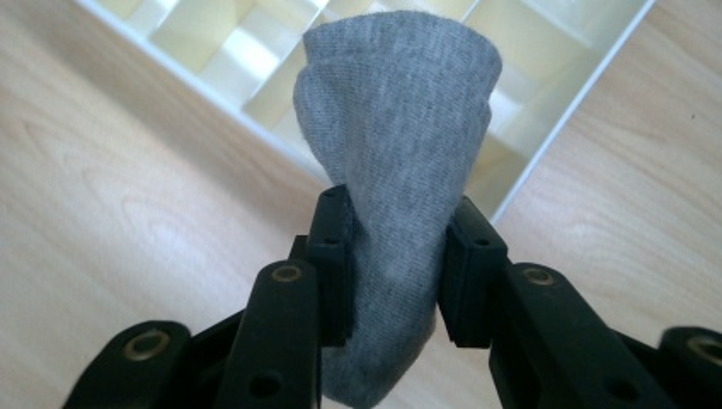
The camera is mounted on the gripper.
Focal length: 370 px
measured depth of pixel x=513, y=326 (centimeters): 6.5
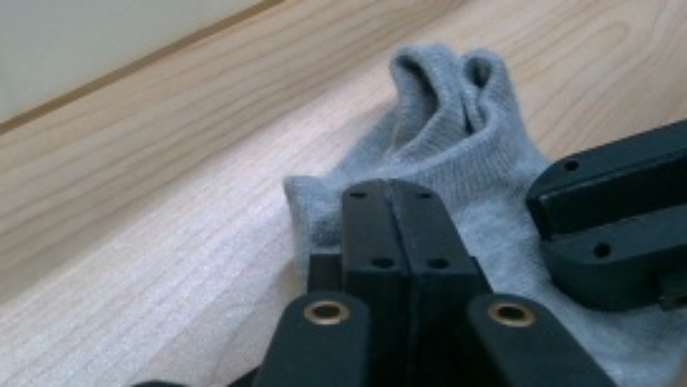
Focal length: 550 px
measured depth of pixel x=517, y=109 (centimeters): 12.8
